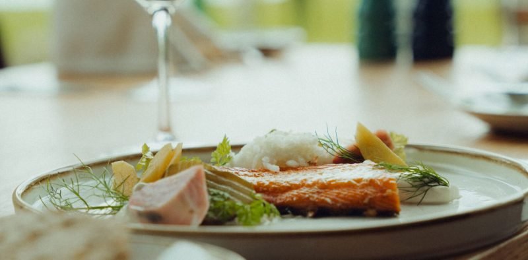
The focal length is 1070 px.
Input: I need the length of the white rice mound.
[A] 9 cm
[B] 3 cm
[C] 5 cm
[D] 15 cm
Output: [C] 5 cm
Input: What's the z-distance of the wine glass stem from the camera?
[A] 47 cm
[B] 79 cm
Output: [B] 79 cm
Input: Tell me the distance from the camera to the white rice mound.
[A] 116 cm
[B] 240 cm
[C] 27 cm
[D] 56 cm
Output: [D] 56 cm
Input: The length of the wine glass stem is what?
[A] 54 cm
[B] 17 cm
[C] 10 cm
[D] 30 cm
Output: [C] 10 cm
